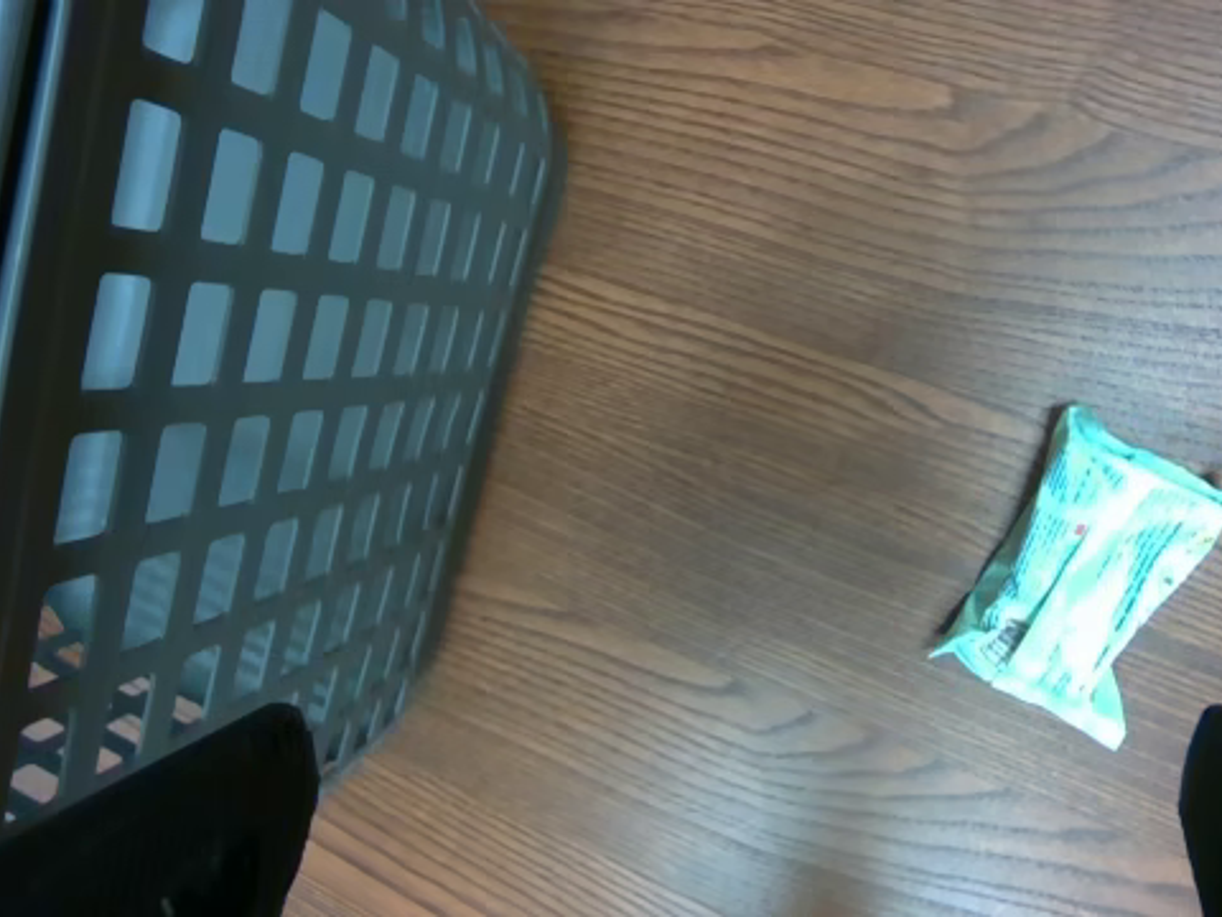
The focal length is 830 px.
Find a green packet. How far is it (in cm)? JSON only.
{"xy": [1113, 536], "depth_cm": 34.1}
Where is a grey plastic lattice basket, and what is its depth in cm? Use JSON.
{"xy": [202, 449], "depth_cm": 21.3}
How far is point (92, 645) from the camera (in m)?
0.195
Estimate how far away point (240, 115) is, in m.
0.186
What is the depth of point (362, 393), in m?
0.285
